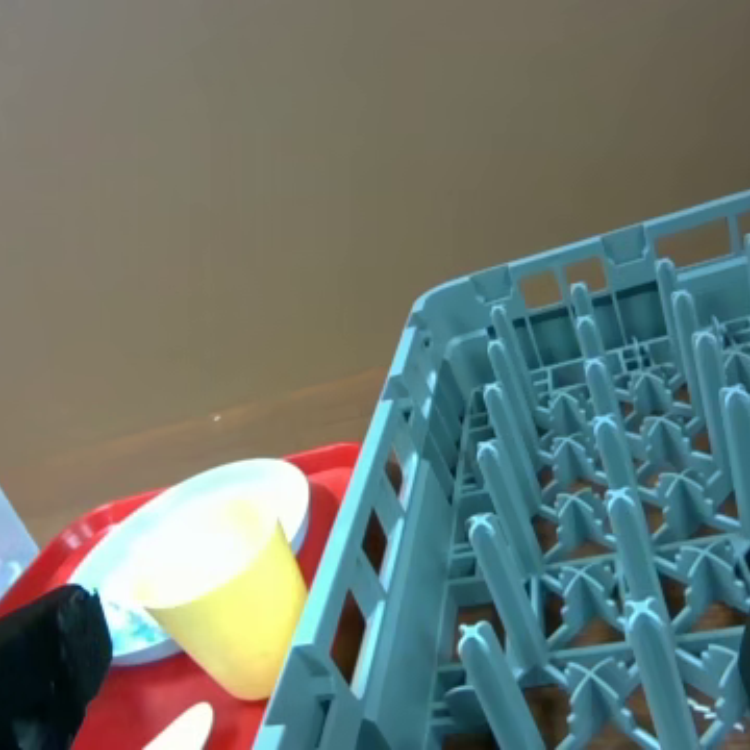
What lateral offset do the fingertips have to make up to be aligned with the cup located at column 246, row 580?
left by 78 mm

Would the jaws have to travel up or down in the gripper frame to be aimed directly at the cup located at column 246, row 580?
down

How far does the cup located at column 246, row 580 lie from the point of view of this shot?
302 mm

